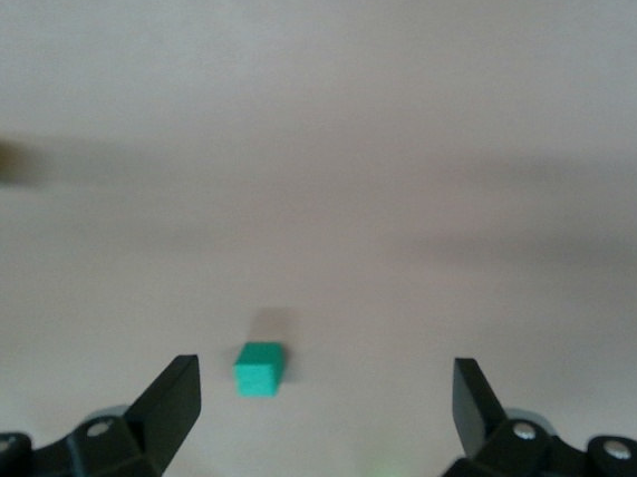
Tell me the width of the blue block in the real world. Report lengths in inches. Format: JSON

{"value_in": 2.4}

